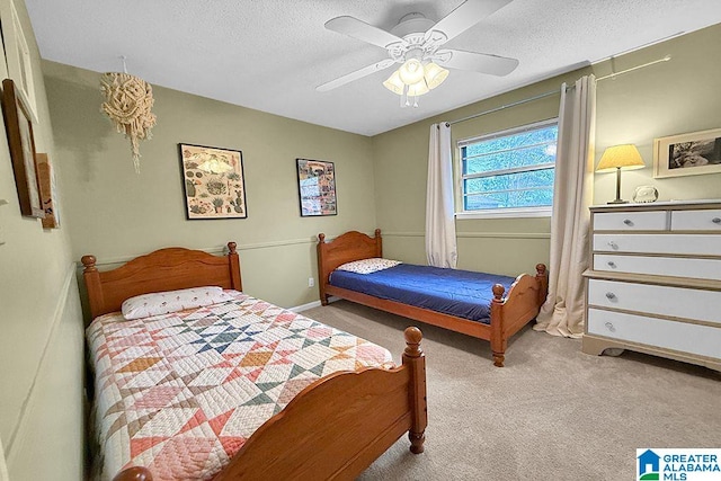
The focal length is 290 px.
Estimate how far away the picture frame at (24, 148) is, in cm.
77.0
